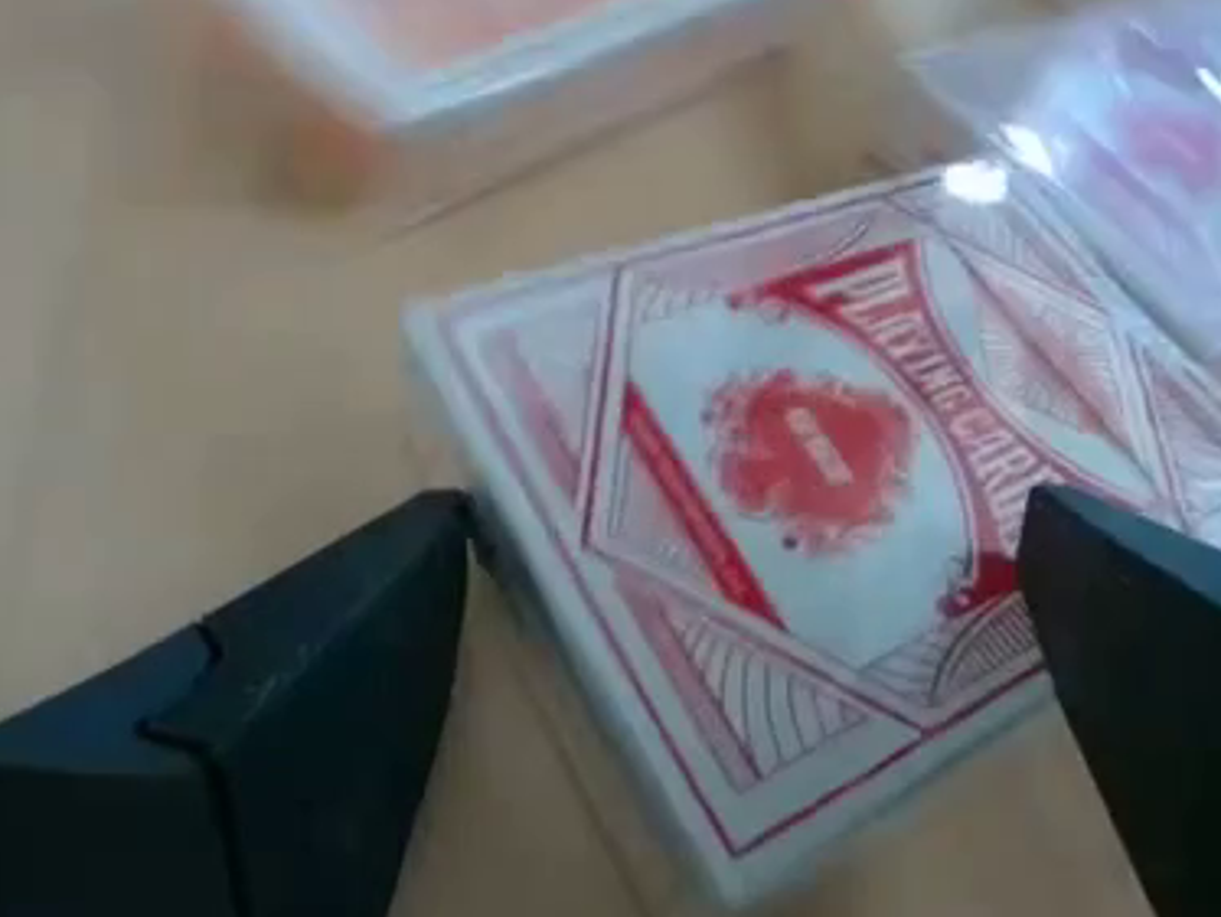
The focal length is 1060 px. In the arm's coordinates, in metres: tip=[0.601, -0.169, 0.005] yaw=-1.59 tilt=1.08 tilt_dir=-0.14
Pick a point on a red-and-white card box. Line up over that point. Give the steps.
Red-and-white card box: at (840, 491)
Spot straight below the gripper: (764, 536)
Offset right in the picture ≈ 0.006 m
Offset up in the picture ≈ 0.002 m
Picture right, in the arm's axes = (cos(yaw), sin(yaw)) = (cos(-1.59), sin(-1.59)) = (-0.019, -1.000)
Picture up, in the arm's axes = (-sin(yaw), cos(yaw)) = (1.000, -0.019)
Move = offset right · picture right + offset up · picture up = 0.006 · (-0.019, -1.000) + 0.002 · (1.000, -0.019) = (0.002, -0.006) m
Target = tip + move = (0.601, -0.169) + (0.002, -0.006) = (0.603, -0.175) m
Length of the move = √(0.002² + (-0.006)²) = 0.006 m
Lined up before moving (within 0.02 m)? 0.006 < 0.02, so yes
